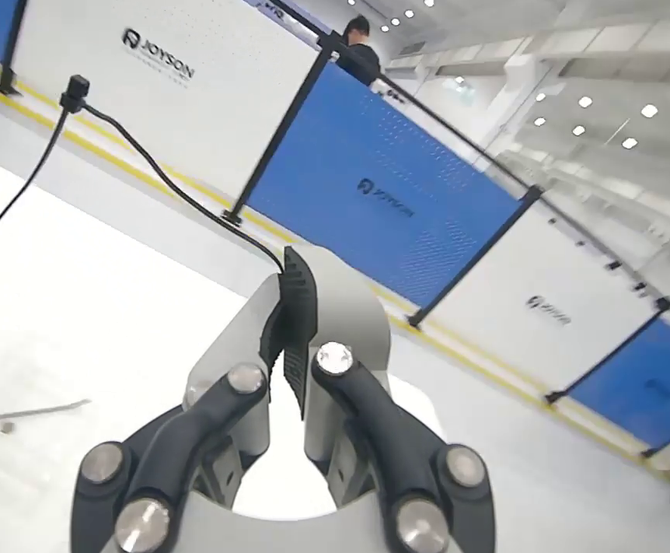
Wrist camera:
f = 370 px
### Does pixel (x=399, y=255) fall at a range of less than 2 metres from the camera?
no

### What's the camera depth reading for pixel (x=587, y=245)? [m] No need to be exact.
2.6

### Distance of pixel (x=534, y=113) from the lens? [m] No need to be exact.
5.0

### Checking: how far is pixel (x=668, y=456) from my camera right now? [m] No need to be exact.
3.6

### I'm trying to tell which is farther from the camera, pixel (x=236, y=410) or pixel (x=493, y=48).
pixel (x=493, y=48)

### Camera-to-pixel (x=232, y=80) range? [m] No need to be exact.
1.9

